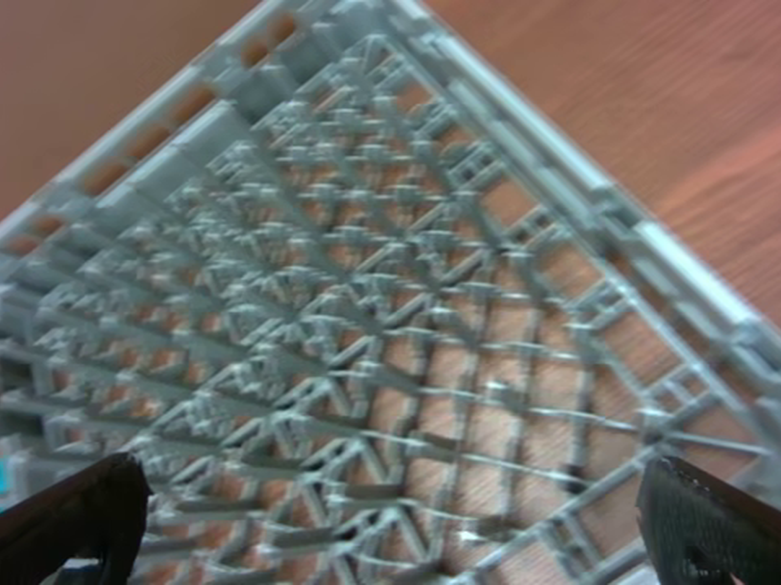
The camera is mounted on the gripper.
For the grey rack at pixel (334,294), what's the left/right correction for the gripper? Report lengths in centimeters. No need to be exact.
Left by 5 cm
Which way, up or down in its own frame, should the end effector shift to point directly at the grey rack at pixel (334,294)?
Down
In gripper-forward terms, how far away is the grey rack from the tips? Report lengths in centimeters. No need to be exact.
30 cm
